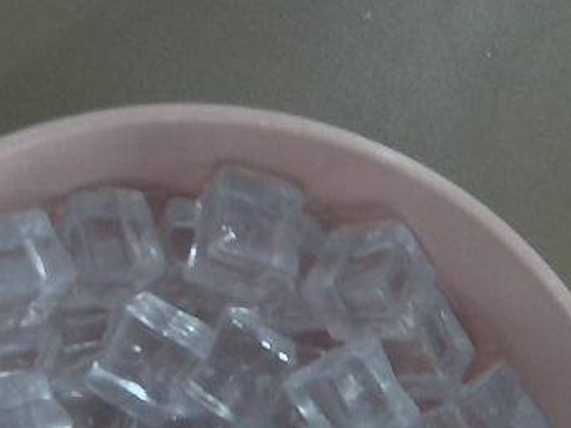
Q: which one is more distant the ice at (221,369) or point (456,35)
A: point (456,35)
